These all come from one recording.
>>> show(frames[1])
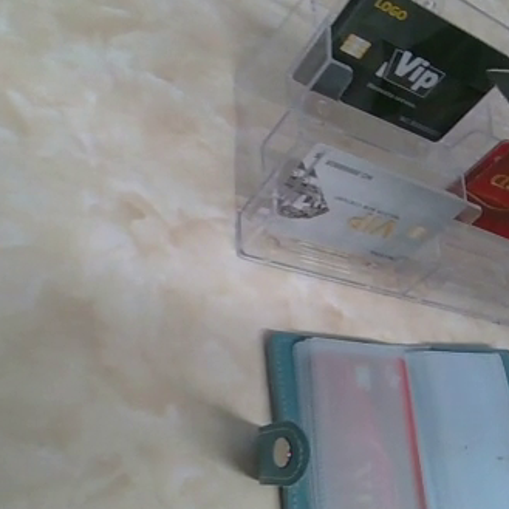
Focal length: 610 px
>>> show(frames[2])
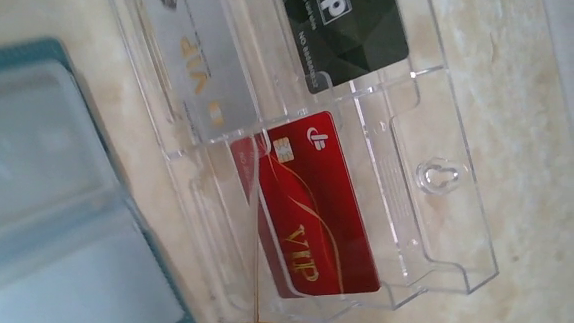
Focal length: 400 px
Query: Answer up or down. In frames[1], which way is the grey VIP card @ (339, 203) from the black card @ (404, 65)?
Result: down
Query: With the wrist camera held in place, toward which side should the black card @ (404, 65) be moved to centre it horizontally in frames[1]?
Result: left
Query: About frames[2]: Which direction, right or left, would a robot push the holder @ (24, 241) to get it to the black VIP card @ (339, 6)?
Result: right
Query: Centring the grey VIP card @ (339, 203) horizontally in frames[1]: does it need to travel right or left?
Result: left
